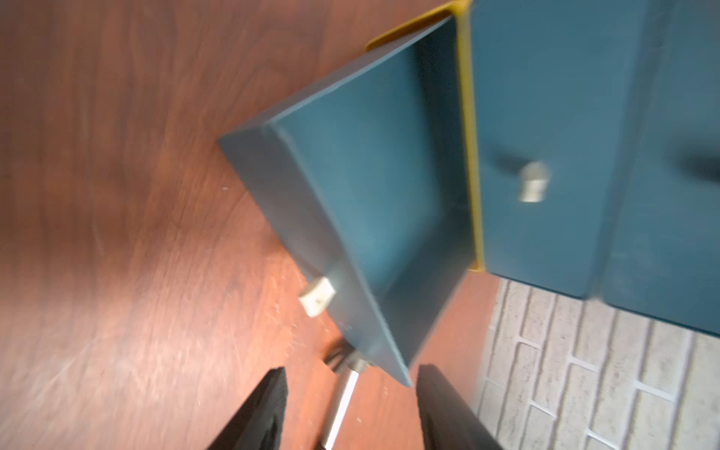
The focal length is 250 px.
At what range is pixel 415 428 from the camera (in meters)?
0.367

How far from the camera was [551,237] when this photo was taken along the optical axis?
0.157 m

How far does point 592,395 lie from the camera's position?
48.3 centimetres

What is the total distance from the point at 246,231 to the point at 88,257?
66mm

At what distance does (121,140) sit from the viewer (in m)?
0.107

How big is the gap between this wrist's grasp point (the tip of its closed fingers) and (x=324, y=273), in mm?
59

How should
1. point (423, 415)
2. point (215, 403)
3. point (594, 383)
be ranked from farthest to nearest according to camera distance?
point (594, 383)
point (215, 403)
point (423, 415)

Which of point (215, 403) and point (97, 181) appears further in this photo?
point (215, 403)

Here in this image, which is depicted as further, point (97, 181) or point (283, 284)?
point (283, 284)

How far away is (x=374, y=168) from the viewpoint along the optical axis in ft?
0.621

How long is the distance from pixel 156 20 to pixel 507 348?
721mm

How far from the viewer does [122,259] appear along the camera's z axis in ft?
0.373

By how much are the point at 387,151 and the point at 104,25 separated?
0.506 ft

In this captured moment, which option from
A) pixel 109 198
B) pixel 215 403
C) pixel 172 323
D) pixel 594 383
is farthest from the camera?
pixel 594 383

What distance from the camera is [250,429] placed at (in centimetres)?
6.4

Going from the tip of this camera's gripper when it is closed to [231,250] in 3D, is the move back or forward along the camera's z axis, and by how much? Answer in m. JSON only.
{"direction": "forward", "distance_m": 0.051}

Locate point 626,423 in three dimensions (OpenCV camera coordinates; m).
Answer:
(0.491, 0.323, 0.452)

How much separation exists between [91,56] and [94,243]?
7.0cm

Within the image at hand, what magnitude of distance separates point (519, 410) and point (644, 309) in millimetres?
543

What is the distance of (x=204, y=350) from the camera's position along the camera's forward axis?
5.72 inches

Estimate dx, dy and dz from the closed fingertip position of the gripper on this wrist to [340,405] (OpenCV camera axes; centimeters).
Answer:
(-1.3, 9.8, 13.4)

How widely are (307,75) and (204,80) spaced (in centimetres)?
6.3

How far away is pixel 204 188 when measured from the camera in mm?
132

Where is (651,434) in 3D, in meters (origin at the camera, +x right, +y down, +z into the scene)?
(0.516, 0.328, 0.435)

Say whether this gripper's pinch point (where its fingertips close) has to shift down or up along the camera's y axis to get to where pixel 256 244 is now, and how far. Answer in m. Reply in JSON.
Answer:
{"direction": "up", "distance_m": 0.043}

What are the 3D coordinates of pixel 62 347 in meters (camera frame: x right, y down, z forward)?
(-0.122, 0.045, 0.105)

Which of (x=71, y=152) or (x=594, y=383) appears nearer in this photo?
(x=71, y=152)
